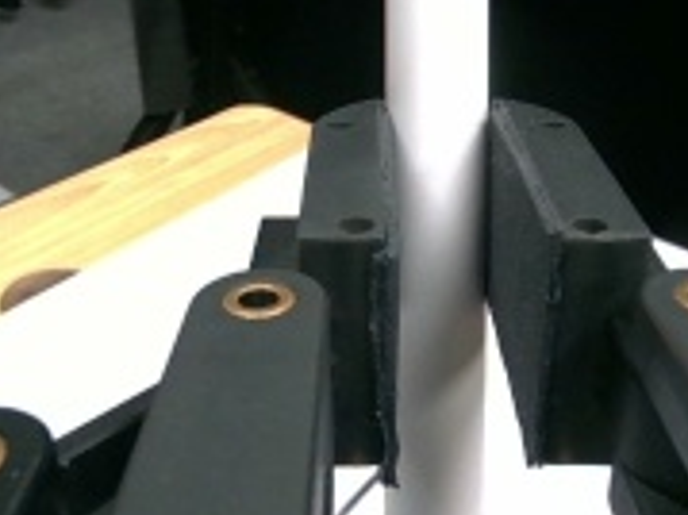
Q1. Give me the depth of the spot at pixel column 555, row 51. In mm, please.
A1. About 766 millimetres.

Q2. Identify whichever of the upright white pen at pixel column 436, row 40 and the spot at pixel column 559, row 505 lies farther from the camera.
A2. The spot at pixel column 559, row 505.

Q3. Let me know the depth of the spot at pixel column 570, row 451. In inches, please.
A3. About 3.4 inches.

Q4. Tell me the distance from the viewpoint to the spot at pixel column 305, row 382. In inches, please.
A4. About 2.6 inches.

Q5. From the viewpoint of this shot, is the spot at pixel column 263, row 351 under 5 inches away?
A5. Yes.

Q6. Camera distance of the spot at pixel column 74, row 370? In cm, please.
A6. About 35.1 centimetres.

